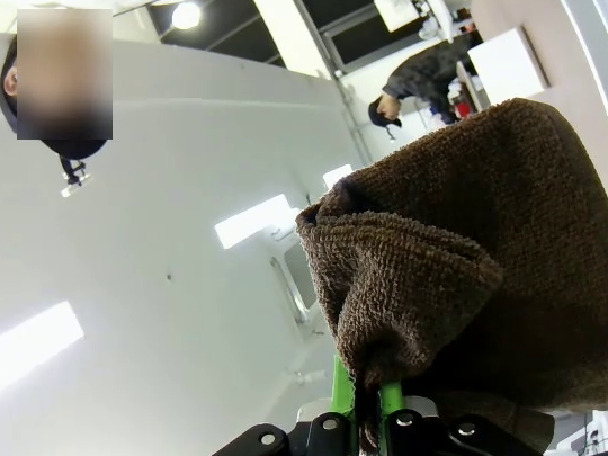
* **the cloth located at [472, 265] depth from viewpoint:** 4.1 inches.
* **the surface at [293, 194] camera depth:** 145.5 inches.
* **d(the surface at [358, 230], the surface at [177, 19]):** 217.4 inches.
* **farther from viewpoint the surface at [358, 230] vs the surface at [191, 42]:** The surface at [191, 42].
